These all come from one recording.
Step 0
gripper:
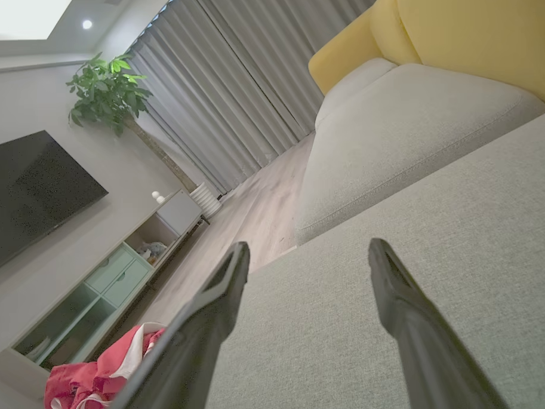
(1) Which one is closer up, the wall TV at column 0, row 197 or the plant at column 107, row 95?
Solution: the wall TV
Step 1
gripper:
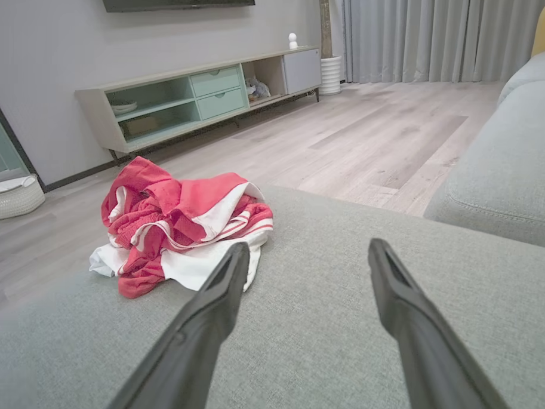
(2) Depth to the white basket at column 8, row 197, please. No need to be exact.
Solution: approx. 1.7 meters
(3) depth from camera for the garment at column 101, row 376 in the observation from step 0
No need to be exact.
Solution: approx. 0.4 meters
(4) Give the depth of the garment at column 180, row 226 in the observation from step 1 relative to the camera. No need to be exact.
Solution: approx. 0.4 meters
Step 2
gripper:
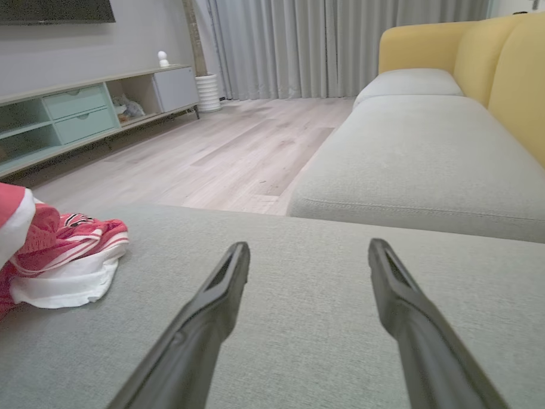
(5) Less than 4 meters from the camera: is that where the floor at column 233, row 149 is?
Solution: yes
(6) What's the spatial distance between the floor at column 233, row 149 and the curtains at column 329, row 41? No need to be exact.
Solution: approx. 2.2 meters
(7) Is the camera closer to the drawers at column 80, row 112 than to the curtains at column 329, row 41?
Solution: yes
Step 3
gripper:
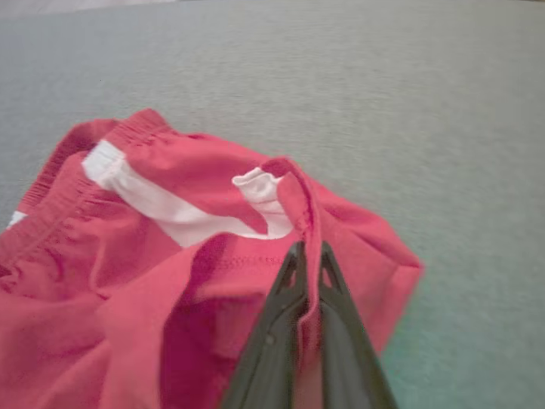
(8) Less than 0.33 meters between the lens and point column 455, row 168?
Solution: yes
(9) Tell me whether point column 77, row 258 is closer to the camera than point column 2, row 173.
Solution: yes
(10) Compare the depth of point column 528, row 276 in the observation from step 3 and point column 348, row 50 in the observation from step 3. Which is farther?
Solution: point column 348, row 50 in the observation from step 3
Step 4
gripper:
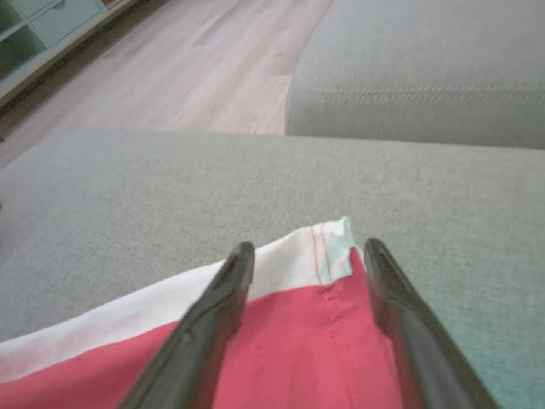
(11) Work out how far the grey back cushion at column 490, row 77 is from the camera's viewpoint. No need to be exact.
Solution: approx. 0.3 meters
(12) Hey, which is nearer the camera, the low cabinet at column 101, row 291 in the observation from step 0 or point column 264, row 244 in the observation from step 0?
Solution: point column 264, row 244 in the observation from step 0
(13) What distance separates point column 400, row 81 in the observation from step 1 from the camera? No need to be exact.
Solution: approx. 3.5 meters
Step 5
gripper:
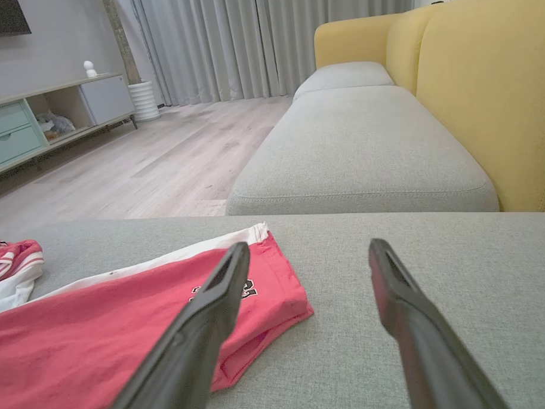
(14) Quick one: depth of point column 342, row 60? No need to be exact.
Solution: approx. 2.7 meters
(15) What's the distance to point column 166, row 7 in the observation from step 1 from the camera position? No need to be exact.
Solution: approx. 2.2 meters
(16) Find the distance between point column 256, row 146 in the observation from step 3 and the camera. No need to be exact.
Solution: approx. 0.2 meters
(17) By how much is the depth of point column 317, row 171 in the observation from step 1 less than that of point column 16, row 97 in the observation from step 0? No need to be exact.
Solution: 1.3 meters
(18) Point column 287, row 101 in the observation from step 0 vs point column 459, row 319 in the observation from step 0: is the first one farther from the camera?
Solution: yes
